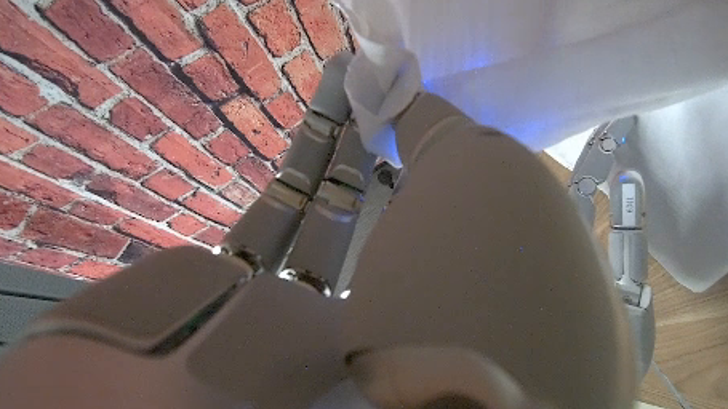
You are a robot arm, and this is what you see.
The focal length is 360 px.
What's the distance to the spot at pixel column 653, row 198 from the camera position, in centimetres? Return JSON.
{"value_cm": 25.9}
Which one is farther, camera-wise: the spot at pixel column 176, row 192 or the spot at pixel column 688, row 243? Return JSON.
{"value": "spot at pixel column 176, row 192"}
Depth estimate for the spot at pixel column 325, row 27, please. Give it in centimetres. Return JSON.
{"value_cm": 65.1}
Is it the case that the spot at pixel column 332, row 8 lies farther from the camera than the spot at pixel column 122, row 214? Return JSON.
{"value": false}
